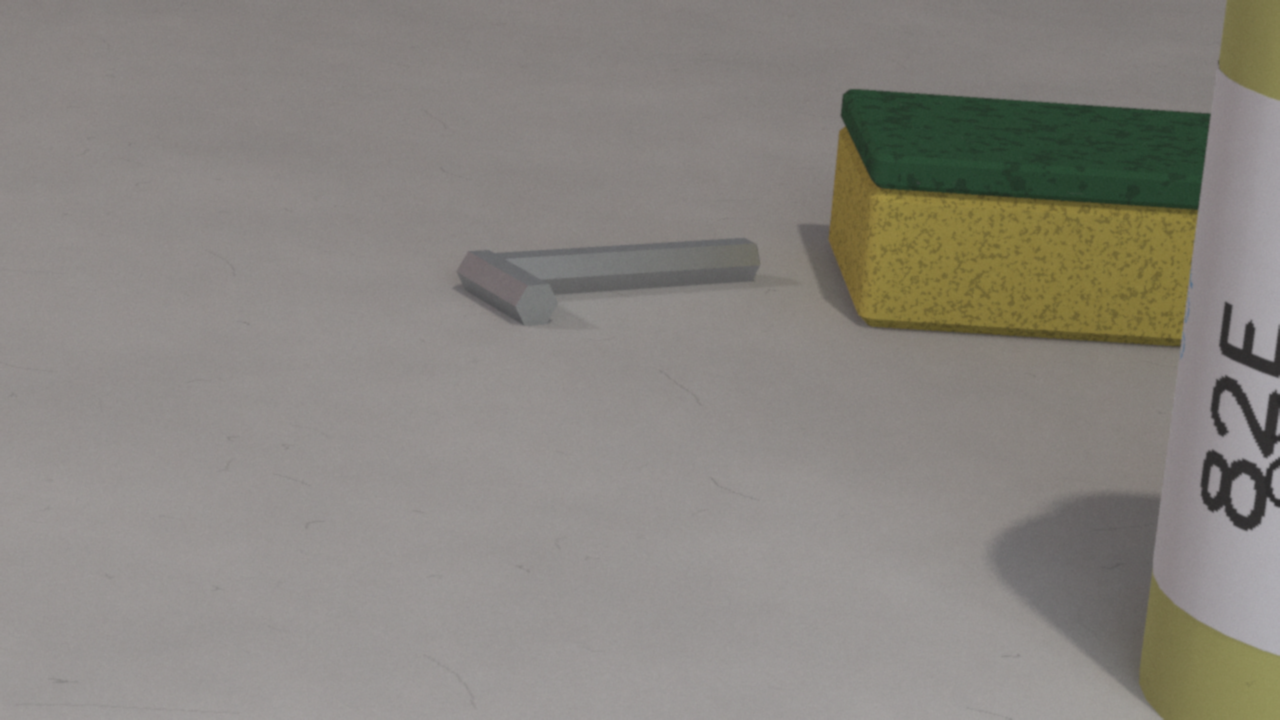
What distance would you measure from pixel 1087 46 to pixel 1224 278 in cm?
47.0

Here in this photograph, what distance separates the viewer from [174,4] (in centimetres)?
80.9

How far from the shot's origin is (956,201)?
1.856ft

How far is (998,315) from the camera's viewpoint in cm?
57.1

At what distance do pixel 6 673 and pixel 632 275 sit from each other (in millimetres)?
210

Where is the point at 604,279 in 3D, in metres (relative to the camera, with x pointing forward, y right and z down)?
(0.579, -0.006, -0.014)

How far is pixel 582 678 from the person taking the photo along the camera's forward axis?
1.329 ft

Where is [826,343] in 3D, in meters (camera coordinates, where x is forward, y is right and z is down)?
(0.560, 0.032, -0.003)

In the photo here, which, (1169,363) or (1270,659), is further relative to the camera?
(1169,363)

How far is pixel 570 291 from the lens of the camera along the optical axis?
578 mm

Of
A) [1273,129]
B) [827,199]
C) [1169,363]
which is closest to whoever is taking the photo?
[1273,129]

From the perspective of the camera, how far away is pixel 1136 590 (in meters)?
0.452

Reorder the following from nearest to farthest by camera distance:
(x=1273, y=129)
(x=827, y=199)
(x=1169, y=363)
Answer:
(x=1273, y=129)
(x=1169, y=363)
(x=827, y=199)

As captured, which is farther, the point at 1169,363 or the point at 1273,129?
the point at 1169,363

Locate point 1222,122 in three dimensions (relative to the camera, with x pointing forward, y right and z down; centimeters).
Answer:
(39.2, 7.0, -2.8)

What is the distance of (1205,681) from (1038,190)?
180mm

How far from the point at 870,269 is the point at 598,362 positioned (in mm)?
58

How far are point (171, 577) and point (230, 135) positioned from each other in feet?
0.855

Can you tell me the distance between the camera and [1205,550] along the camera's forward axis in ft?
1.301

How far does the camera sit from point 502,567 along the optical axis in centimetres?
44.1

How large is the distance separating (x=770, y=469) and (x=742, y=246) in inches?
4.26

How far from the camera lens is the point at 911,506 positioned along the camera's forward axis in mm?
480
